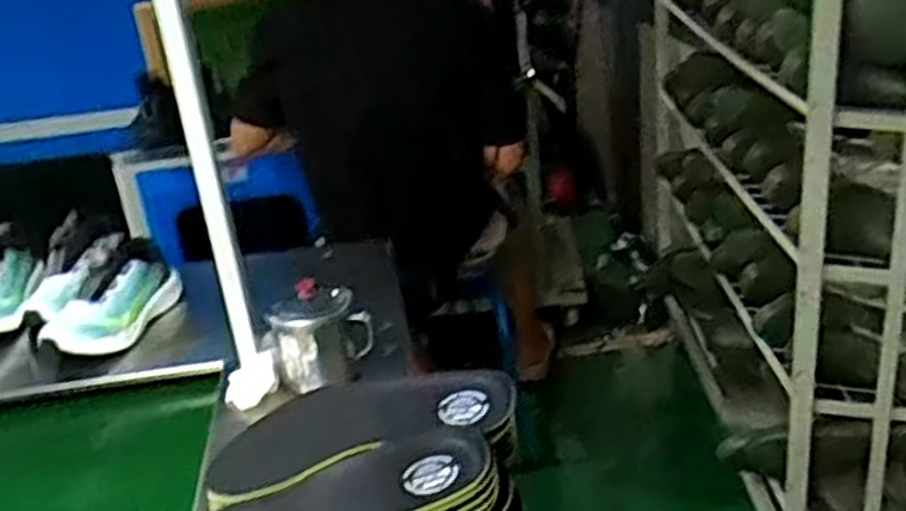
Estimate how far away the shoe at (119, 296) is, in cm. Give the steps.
Edge pixels: (57, 349), (159, 250)
True size parallel to the image plane ≈ 19.3 cm
Size in the image = sqrt((159 - 57)^2 + (349 - 250)^2) = 142 px
Focal length ≈ 880 px
Distance = focal length * true size / size in the image = 880 * 19.3 / 142 = 119.6 cm
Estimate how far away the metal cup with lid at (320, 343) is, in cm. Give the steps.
Edge pixels: (306, 277), (306, 393)
True size parallel to the image plane ≈ 13.7 cm
Size in the image = 393 - 277 = 116 px
Distance = focal length * true size / size in the image = 880 * 13.7 / 116 = 103.9 cm
